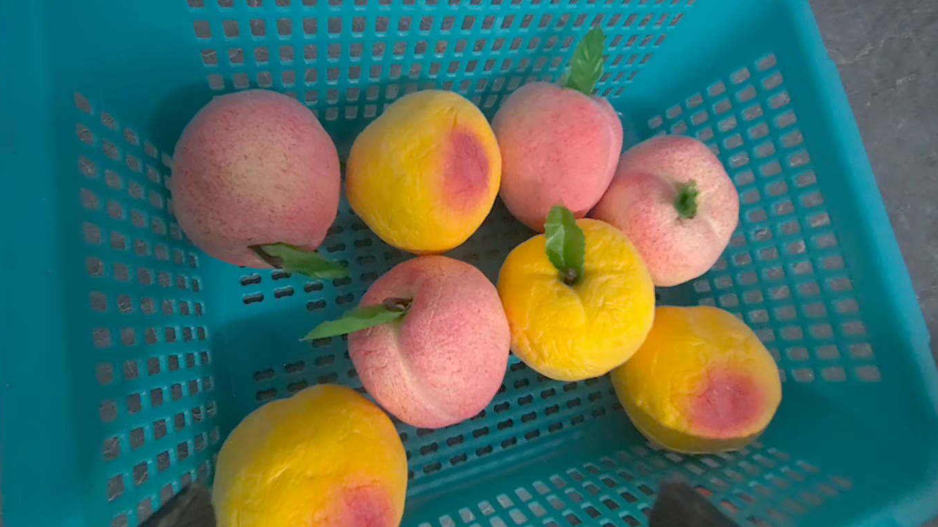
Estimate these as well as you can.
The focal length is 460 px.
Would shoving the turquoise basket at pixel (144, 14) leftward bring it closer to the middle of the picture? no
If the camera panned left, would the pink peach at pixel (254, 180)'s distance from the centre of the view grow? no
